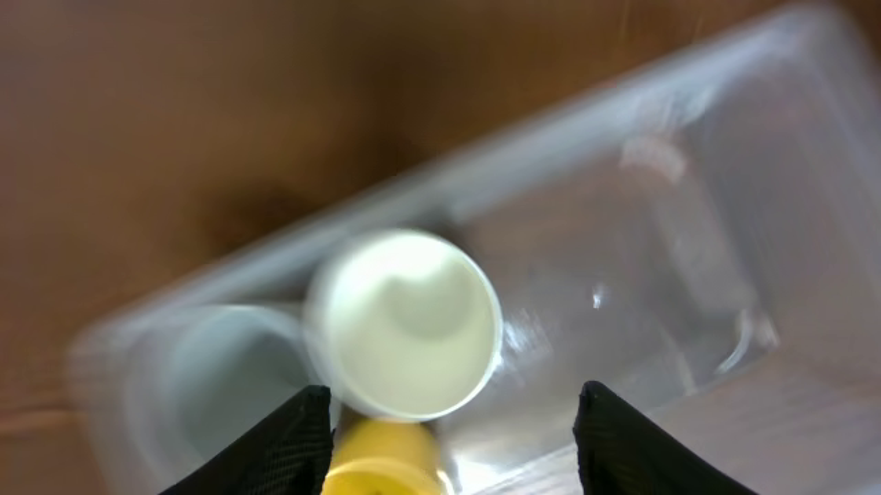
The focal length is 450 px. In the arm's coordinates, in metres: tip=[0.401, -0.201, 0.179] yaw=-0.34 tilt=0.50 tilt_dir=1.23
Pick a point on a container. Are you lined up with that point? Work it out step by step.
Container: pixel (662, 215)
Where the gripper would land: (443, 332)
Offset right in the image ≈ 0.136 m
Offset up in the image ≈ 0.062 m
Image right, in the arm's axes = (cos(yaw), sin(yaw)) = (cos(-0.34), sin(-0.34)) = (0.943, -0.333)
Image up, in the arm's axes = (-sin(yaw), cos(yaw)) = (0.333, 0.943)
Move = offset right · image right + offset up · image up = 0.136 · (0.943, -0.333) + 0.062 · (0.333, 0.943) = (0.149, 0.013) m
New position = tip + move = (0.401, -0.201) + (0.149, 0.013) = (0.550, -0.188) m
Length of the move = √(0.149² + 0.013²) = 0.150 m
Lined up (within 0.02 m)? 0.150 ≥ 0.02, so no
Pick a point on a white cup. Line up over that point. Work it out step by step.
White cup: pixel (402, 301)
Where the gripper would land: (443, 332)
Offset right in the image ≈ -0.019 m
Offset up in the image ≈ 0.014 m
Image right, in the arm's axes = (cos(yaw), sin(yaw)) = (cos(-0.34), sin(-0.34)) = (0.943, -0.333)
Image up, in the arm's axes = (-sin(yaw), cos(yaw)) = (0.333, 0.943)
Move = offset right · image right + offset up · image up = -0.019 · (0.943, -0.333) + 0.014 · (0.333, 0.943) = (-0.013, 0.020) m
New position = tip + move = (0.401, -0.201) + (-0.013, 0.020) = (0.388, -0.181) m
Length of the move = √((-0.013)² + 0.020²) = 0.024 m
Lined up before moving (within 0.02 m)? 0.024 ≥ 0.02, so no
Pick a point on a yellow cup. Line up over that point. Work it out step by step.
Yellow cup: pixel (383, 465)
Where the gripper would land: (443, 332)
Offset right in the image ≈ -0.026 m
Offset up in the image ≈ -0.058 m
Image right, in the arm's axes = (cos(yaw), sin(yaw)) = (cos(-0.34), sin(-0.34)) = (0.943, -0.333)
Image up, in the arm's axes = (-sin(yaw), cos(yaw)) = (0.333, 0.943)
Move = offset right · image right + offset up · image up = -0.026 · (0.943, -0.333) + (-0.058) · (0.333, 0.943) = (-0.044, -0.046) m
New position = tip + move = (0.401, -0.201) + (-0.044, -0.046) = (0.357, -0.247) m
Length of the move = √((-0.044)² + (-0.046)²) = 0.064 m
Lined up before moving (within 0.02 m)? 0.064 ≥ 0.02, so no
